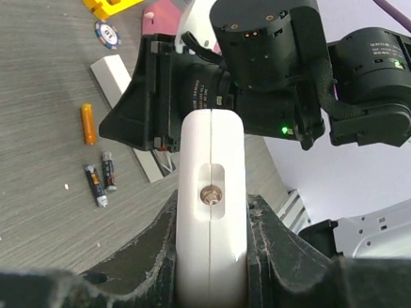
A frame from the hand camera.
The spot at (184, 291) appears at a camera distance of 3.5 in.
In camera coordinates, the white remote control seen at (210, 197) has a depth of 3.7 in.
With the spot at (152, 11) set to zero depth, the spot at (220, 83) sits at -10.6 in.
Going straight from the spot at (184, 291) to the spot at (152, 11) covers 22.1 in.
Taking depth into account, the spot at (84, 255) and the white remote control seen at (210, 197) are 12.2 in apart.
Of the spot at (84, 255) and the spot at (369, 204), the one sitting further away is the spot at (369, 204).
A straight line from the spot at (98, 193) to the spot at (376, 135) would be 10.3 in long.
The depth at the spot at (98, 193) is 15.9 in.
